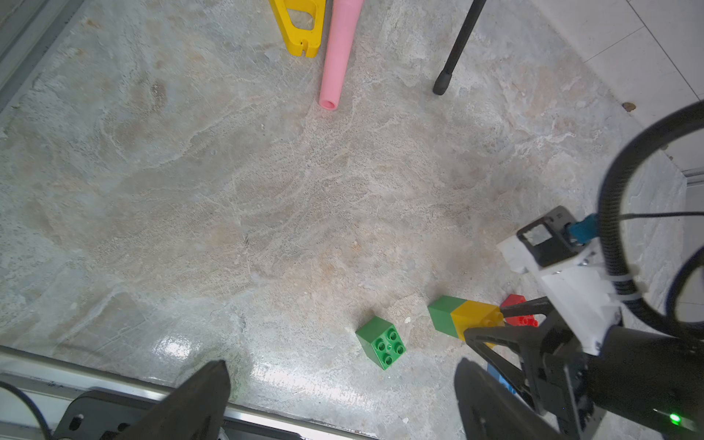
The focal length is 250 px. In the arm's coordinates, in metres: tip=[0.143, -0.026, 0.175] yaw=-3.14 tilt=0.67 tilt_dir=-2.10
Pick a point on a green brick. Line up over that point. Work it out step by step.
Green brick: pixel (380, 340)
Spot straight below the gripper: (281, 300)
Error right in the picture ≈ 0.092 m
Error up in the picture ≈ -0.037 m
Picture right, in the arm's axes = (cos(yaw), sin(yaw)) = (cos(-3.14), sin(-3.14)) = (-1.000, -0.002)
Picture up, in the arm's axes = (-sin(yaw), cos(yaw)) = (0.002, -1.000)
Move = error right · picture right + error up · picture up = 0.092 · (-1.000, -0.002) + (-0.037) · (0.002, -1.000) = (-0.092, 0.037) m
New position = tip + move = (0.143, -0.026) + (-0.092, 0.037) = (0.051, 0.011) m
Distance to move = √((-0.092)² + 0.037²) = 0.099 m
Already lined up (within 0.02 m)? 0.099 ≥ 0.02, so no
